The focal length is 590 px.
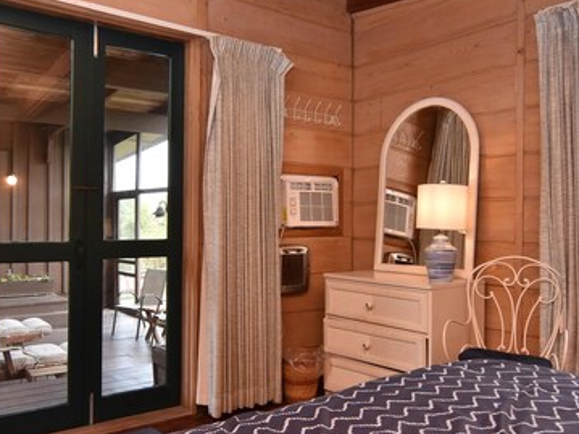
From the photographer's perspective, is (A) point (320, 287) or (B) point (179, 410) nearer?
(B) point (179, 410)

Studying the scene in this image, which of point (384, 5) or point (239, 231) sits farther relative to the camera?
point (384, 5)

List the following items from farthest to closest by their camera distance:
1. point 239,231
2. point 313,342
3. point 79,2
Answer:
1. point 313,342
2. point 239,231
3. point 79,2

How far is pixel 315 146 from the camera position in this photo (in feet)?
12.9

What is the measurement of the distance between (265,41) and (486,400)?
2.68 meters

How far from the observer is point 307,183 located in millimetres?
3860

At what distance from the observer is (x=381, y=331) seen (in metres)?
3.31

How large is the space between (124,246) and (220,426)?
6.35 feet

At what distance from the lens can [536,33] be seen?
3.23 m

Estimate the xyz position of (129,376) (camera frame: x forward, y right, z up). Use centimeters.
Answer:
(319, -88, -88)

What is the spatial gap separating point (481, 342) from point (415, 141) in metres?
1.26

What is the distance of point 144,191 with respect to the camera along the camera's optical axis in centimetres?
322

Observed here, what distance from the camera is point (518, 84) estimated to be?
3.35 metres

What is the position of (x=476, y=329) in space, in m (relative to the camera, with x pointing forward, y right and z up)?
(3.24, 0.99, -0.60)

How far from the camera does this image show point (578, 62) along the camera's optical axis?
119 inches

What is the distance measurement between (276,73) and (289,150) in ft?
1.66

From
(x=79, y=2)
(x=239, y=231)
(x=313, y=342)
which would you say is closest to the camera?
(x=79, y=2)

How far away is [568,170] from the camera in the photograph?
9.95ft

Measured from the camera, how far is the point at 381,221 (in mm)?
3872

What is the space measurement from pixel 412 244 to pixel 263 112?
1.22 metres

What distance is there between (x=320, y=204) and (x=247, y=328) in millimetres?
1011

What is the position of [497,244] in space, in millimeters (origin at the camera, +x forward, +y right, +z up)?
(3436, 1163, -155)
